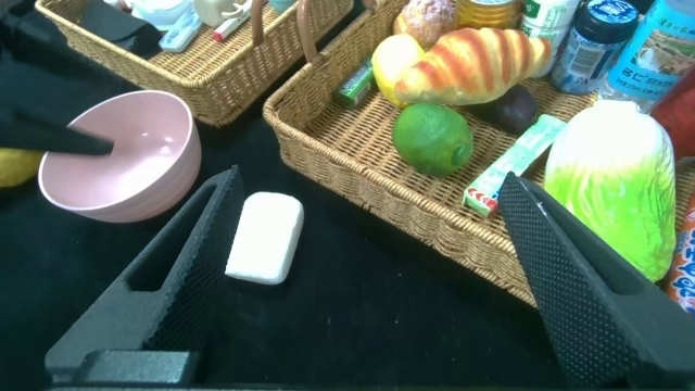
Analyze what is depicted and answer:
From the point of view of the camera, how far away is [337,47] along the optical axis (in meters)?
0.390

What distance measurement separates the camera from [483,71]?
30.8 cm

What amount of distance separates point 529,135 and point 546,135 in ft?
0.052

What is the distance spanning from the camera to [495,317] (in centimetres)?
28.6

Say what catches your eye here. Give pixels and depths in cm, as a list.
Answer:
- white bar [266, 236]: 32.4 cm

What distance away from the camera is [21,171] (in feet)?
1.327

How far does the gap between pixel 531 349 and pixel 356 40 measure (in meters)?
0.358

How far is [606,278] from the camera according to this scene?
0.262 feet

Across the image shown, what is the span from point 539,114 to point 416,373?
29.2 cm

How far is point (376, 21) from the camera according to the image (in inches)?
16.72

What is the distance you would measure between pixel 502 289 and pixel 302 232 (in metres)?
0.186

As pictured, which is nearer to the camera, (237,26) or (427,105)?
(427,105)

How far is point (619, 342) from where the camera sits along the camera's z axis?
0.067 meters

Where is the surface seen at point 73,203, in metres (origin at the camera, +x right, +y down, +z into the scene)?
(-0.254, 0.005, 0.327)

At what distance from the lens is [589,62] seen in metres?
0.350

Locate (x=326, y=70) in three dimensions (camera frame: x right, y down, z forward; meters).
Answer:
(-0.021, -0.143, 0.391)

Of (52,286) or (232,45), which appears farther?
(232,45)

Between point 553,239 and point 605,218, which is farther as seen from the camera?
point 605,218
